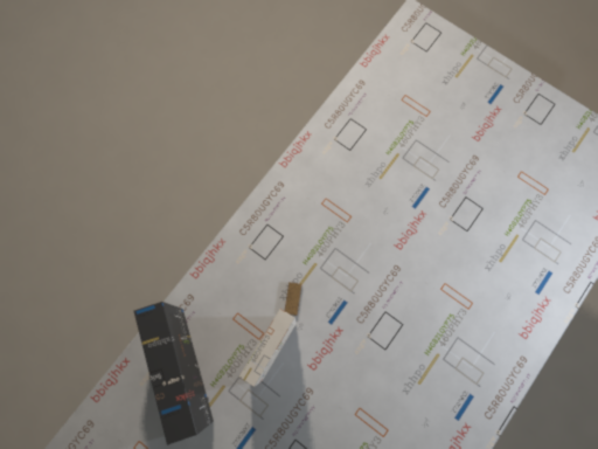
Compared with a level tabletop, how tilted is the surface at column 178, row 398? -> 0 deg
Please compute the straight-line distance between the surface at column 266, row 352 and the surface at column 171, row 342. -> 15.3 centimeters
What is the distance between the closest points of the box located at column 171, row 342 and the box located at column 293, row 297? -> 17.6 centimeters
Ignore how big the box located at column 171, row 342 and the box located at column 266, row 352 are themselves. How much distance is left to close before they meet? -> 8.5 centimeters
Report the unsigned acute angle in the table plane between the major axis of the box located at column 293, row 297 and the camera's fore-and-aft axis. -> 9 deg
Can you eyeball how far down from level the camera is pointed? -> 76 deg
